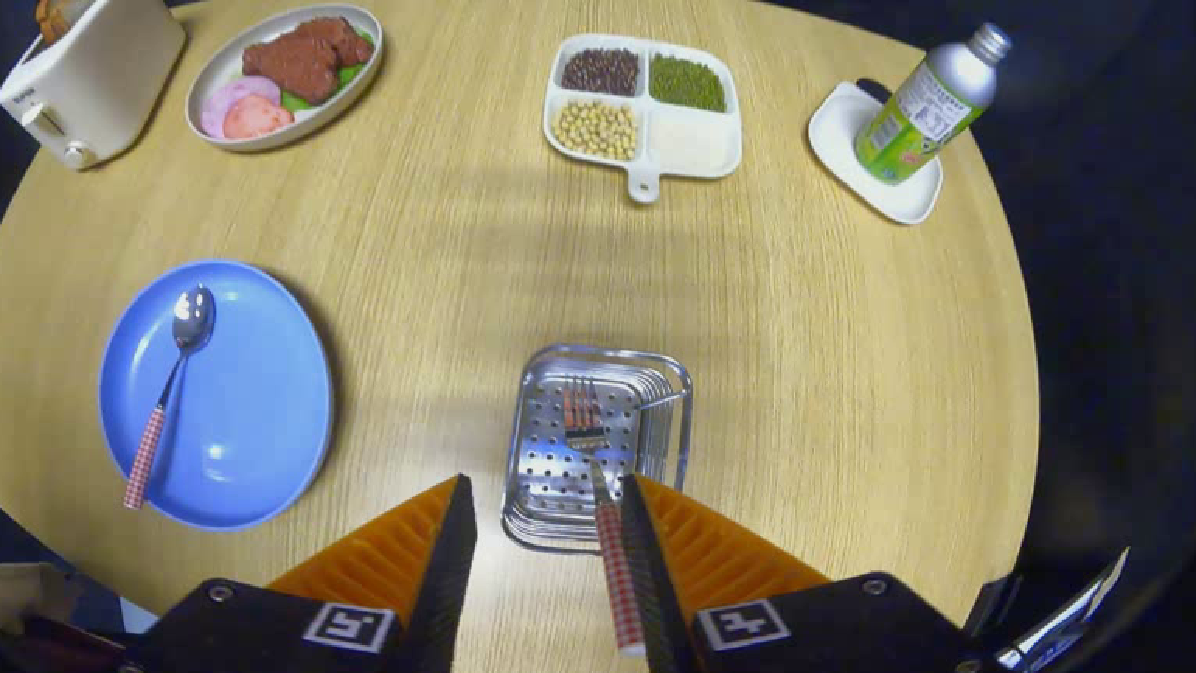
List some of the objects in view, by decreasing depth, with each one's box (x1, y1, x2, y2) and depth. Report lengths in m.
brown meat: [289, 16, 373, 65], 0.391 m
white oval plate: [808, 82, 943, 225], 0.377 m
brown meat: [242, 34, 337, 104], 0.376 m
white divided tray: [542, 34, 742, 204], 0.358 m
spoon with checkered handle: [123, 283, 216, 510], 0.297 m
metal wire basket: [502, 345, 693, 553], 0.285 m
blue plate: [98, 260, 332, 530], 0.279 m
green and white bottle: [854, 23, 1011, 183], 0.236 m

